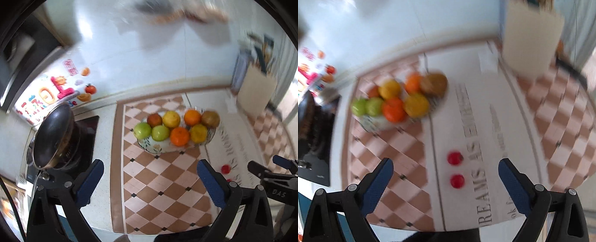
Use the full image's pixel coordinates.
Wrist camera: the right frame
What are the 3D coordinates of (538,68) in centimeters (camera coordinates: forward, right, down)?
(28.0, 24.5, -14.2)

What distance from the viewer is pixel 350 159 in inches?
13.13

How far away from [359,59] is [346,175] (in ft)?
1.448

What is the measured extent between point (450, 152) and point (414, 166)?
0.089 metres

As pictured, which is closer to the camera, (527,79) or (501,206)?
(501,206)

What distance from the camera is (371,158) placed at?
0.322 metres

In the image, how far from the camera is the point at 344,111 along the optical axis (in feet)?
1.379

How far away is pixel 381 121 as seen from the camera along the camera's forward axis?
349mm

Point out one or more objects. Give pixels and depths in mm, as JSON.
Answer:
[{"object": "brownish fruit", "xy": [436, 83], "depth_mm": 278}, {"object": "oval floral plate", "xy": [375, 124], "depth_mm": 349}]

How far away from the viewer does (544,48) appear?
217mm

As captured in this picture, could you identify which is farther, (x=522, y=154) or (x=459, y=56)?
(x=459, y=56)

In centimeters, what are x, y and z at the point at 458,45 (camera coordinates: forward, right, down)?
(42.4, 4.2, -27.1)

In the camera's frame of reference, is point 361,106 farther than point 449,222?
Yes

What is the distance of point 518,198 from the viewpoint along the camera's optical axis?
6.8cm

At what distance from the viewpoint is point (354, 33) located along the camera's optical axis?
30.6 centimetres

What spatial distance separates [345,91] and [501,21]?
68.6 cm

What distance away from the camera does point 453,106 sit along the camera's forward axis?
0.333 meters

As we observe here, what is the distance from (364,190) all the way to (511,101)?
1.108ft
